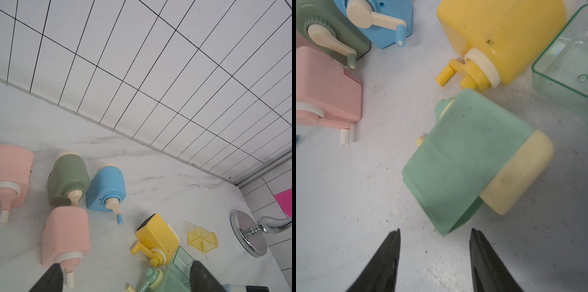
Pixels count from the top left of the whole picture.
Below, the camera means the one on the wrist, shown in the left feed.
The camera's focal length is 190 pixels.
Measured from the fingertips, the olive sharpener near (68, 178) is 9.0 in away.
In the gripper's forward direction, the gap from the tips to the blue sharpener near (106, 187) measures 8.8 in.
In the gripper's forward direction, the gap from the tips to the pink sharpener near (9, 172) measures 6.6 in.
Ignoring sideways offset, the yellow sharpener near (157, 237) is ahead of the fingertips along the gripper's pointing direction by 8.5 in.
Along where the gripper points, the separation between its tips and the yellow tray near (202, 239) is 10.8 in.
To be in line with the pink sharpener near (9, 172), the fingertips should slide 6.1 in left.
